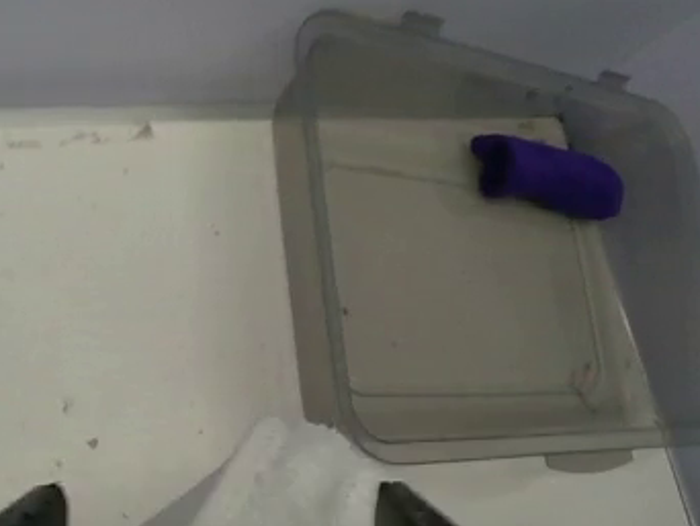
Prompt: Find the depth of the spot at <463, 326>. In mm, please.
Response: 660 mm from the camera.

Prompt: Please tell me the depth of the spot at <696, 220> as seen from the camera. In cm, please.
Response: 74.6 cm from the camera.

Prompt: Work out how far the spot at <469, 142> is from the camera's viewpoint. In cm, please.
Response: It's roughly 72.2 cm from the lens.

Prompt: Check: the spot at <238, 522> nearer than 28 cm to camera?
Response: No.

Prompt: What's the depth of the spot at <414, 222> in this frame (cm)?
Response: I'd estimate 66.6 cm.

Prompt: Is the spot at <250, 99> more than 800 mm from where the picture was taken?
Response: No.

